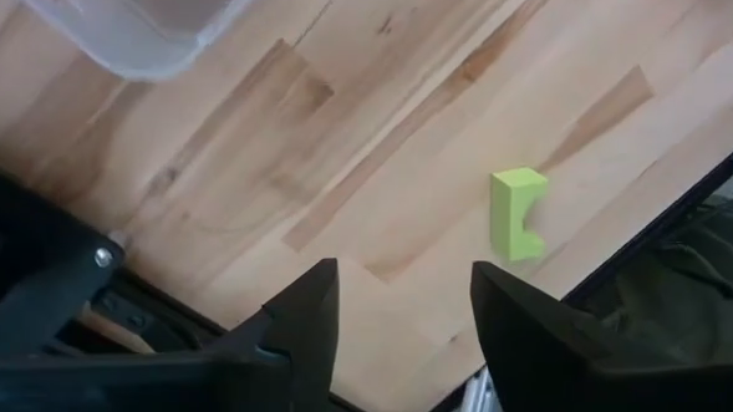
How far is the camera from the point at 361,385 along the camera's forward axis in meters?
0.356

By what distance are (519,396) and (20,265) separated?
0.253 meters

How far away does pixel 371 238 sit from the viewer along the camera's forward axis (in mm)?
299

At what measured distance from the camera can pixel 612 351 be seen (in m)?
0.060

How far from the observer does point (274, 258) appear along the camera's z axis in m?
0.291

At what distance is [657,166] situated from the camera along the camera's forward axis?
32.2 centimetres

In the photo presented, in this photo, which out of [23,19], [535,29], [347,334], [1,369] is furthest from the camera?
[347,334]

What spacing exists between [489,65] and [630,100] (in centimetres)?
12.1

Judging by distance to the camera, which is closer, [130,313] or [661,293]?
[130,313]

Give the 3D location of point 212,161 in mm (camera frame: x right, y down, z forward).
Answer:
(-97, -28, 256)

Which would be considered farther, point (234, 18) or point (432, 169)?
point (432, 169)

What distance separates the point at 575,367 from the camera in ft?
0.194

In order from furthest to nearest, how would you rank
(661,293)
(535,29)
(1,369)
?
1. (661,293)
2. (535,29)
3. (1,369)

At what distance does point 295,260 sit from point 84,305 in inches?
5.14

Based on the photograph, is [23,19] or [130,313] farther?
[130,313]

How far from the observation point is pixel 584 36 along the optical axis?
268 millimetres

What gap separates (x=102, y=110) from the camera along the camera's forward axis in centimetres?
23.4

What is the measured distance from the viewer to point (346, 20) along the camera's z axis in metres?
0.239

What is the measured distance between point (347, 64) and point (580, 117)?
0.578ft

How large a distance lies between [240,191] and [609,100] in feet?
0.891

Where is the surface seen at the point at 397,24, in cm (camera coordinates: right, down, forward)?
(1.9, -11.0, 24.4)

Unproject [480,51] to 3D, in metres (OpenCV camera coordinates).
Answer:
(0.075, -0.100, 0.260)

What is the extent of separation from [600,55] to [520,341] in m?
0.274
